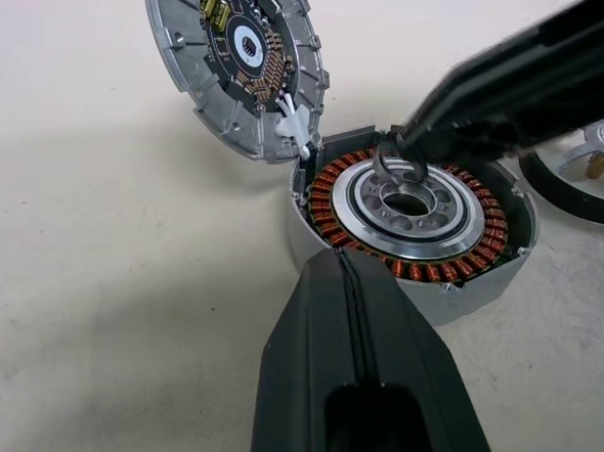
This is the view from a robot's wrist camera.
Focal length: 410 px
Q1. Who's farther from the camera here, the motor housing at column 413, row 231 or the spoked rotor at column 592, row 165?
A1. The spoked rotor.

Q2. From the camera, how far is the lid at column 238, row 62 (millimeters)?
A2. 150 mm.

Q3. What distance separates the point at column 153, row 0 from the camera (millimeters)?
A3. 116 mm.

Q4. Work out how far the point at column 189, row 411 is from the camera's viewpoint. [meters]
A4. 0.121 m.

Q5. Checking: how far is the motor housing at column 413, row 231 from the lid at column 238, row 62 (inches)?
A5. 3.5 in.

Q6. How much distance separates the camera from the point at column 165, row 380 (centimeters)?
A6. 12.7 cm.

